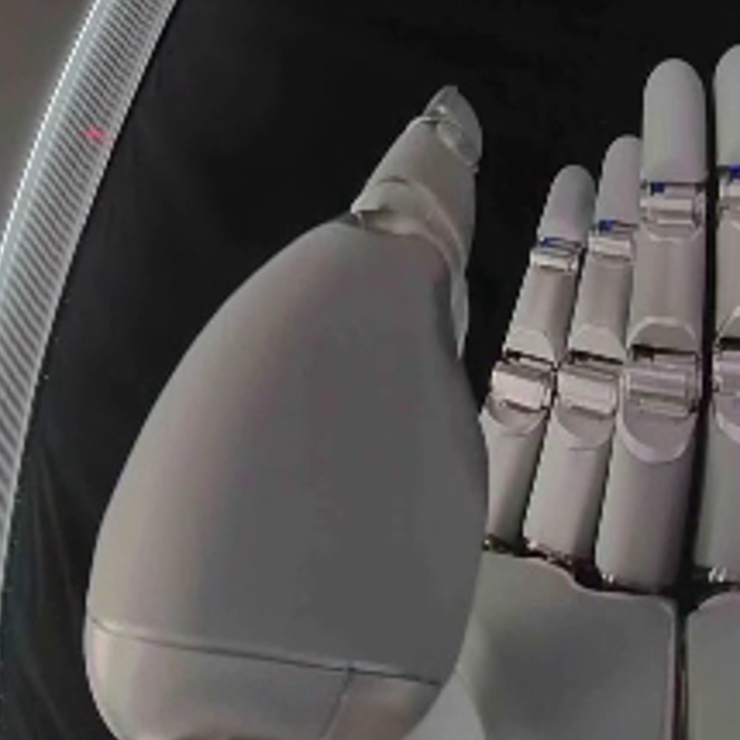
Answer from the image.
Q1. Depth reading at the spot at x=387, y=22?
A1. 27.9 inches from the camera.

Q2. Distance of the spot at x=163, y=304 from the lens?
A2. Close to 34.0 inches.

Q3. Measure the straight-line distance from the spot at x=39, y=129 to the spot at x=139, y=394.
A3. approx 27.3 inches

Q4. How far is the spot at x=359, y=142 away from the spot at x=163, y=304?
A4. Approximately 18.1 inches.

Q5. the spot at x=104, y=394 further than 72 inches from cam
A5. no

